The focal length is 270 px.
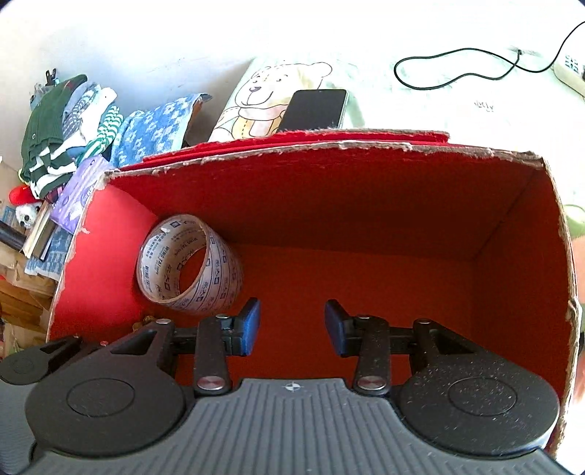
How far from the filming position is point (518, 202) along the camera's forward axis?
10.9 cm

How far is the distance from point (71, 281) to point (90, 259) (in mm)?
24

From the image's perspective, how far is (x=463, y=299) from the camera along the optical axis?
0.587 ft

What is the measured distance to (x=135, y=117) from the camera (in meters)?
0.511

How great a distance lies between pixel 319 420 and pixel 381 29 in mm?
519

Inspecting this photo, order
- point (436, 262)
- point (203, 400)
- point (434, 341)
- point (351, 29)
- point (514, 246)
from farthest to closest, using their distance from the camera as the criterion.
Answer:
point (351, 29) > point (436, 262) > point (514, 246) > point (434, 341) > point (203, 400)

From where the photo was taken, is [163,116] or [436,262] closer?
[436,262]

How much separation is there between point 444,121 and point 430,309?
8.31 inches

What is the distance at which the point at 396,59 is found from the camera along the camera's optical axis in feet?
1.077

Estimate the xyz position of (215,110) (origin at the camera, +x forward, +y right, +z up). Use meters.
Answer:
(0.596, -0.191, 0.308)

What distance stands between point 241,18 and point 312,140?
0.443 metres

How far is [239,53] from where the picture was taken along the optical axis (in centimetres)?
44.5

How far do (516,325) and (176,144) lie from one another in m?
0.484

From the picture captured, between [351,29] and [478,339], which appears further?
[351,29]

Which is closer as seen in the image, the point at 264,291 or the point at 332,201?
the point at 332,201

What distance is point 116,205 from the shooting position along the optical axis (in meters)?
0.190

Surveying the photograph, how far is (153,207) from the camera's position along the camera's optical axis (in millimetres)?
218

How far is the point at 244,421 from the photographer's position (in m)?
0.043

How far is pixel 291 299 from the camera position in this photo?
22.1 centimetres

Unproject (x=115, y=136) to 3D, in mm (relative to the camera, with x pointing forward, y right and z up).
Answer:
(494, -407, 229)

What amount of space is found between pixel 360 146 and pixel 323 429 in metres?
0.105

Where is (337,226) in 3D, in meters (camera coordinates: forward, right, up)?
(0.186, 0.030, 0.007)

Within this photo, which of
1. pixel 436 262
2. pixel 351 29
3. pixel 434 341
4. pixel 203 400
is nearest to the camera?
pixel 203 400
